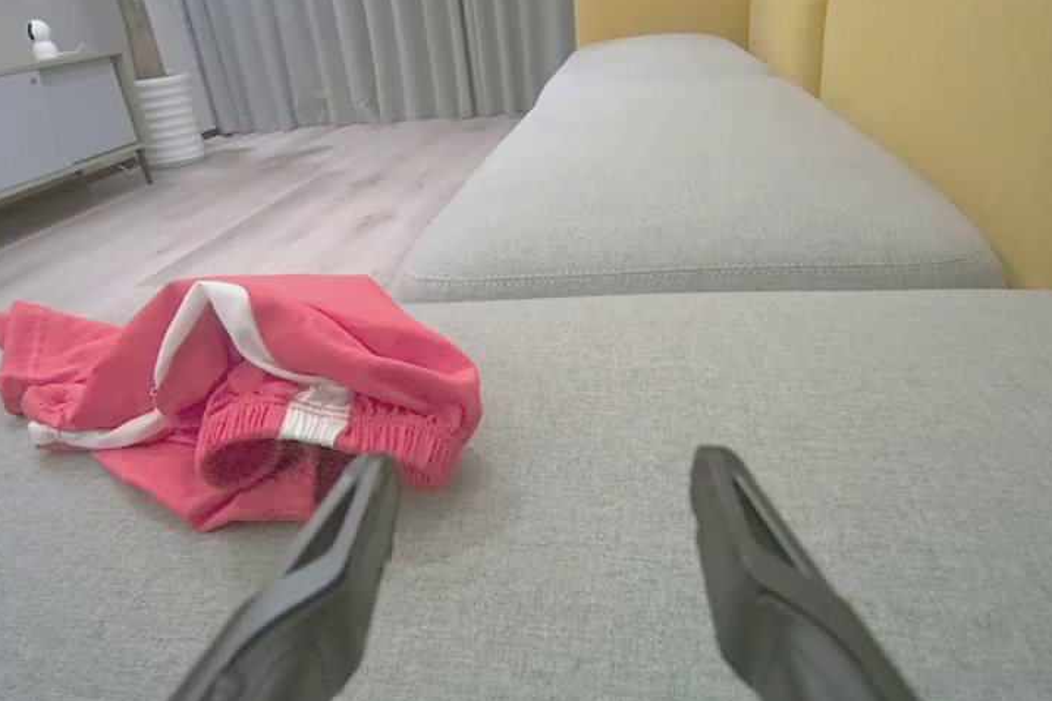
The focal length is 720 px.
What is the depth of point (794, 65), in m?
1.58
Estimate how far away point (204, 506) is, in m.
0.27
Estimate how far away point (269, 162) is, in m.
3.10
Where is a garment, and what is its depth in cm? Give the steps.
Position in the image: (269, 376)
Edge pixels: (225, 277), (251, 519)
Apparent size = √((251 − 225)² + (519 − 277)²) = 243 px
Physical size ≈ 8.8 cm
Depth = focal length × physical size ÷ apparent size = 720 × 8.8 ÷ 243 = 26.1 cm
